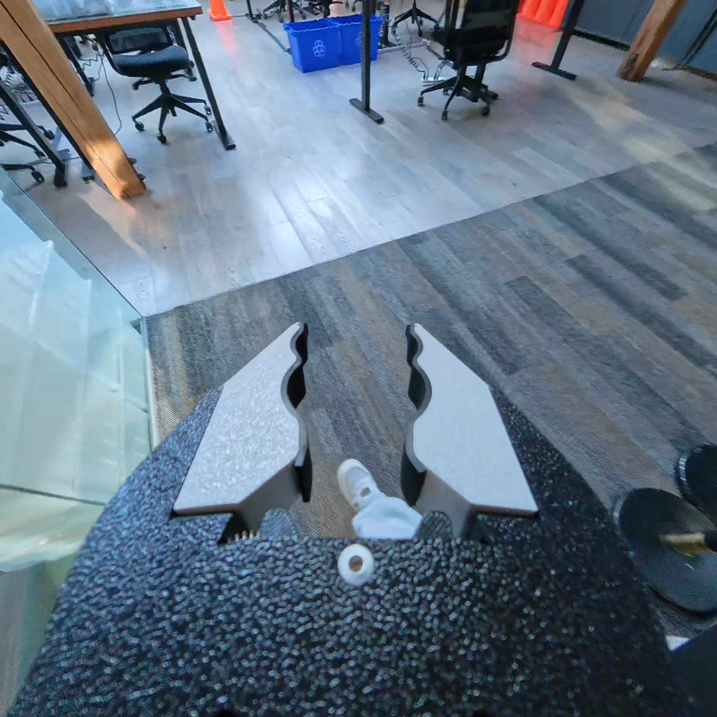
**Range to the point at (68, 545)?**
I'd say 92.1 centimetres.

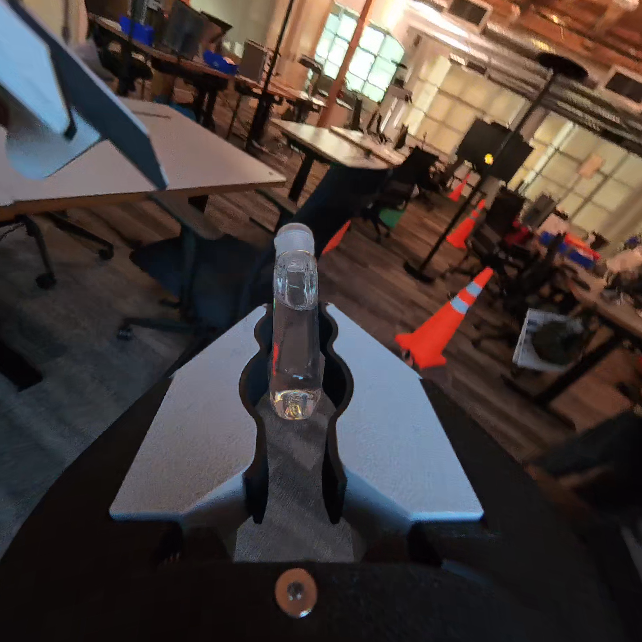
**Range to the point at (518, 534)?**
I'd say 6.1 centimetres.

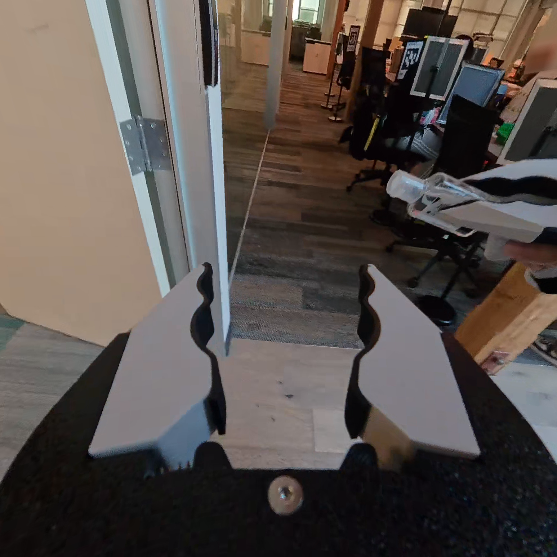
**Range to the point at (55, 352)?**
I'd say 131.8 centimetres.

